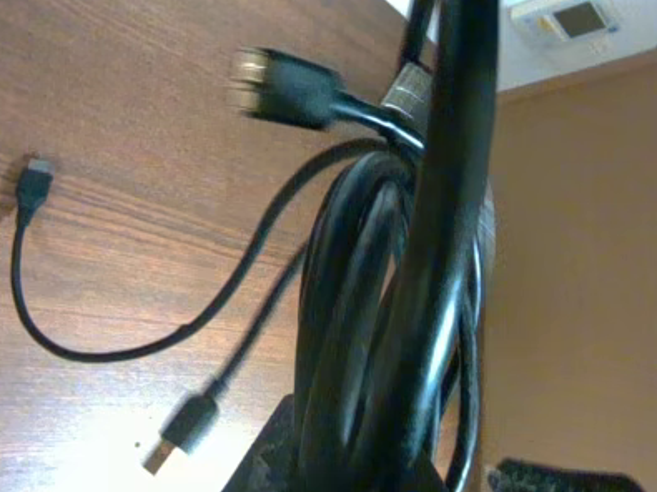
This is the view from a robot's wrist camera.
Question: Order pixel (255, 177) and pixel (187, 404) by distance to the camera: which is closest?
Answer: pixel (187, 404)

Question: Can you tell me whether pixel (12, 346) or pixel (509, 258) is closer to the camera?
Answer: pixel (12, 346)

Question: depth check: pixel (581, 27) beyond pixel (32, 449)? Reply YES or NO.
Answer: YES

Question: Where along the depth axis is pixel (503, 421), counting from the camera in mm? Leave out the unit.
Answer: 907

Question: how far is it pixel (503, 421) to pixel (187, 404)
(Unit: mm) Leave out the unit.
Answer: 609

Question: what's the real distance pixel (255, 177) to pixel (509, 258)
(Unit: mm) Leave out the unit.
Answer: 561

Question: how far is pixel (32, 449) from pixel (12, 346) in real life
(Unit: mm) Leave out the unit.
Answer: 77

